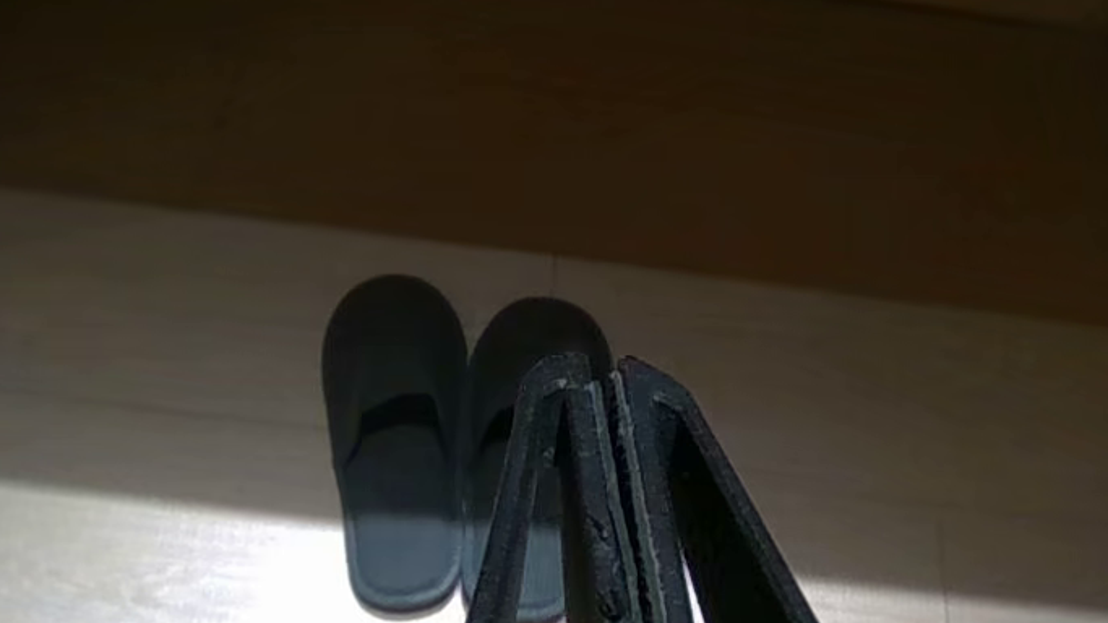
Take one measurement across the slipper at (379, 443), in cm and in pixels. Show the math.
True size: about 8.9 cm
Edge pixels: (331, 443), (453, 443)
Size in pixels = 453 - 331 = 122 px
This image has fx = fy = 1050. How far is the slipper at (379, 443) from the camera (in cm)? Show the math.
Distance from the camera = focal length * true size / size in pixels = 1050 * 8.9 / 122 = 76.6 cm
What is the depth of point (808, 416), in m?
0.817
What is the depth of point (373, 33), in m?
0.987
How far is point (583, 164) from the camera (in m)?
0.928
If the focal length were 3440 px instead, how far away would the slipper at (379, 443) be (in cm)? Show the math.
Distance from the camera = focal length * true size / size in pixels = 3440 * 8.9 / 122 = 251.0 cm
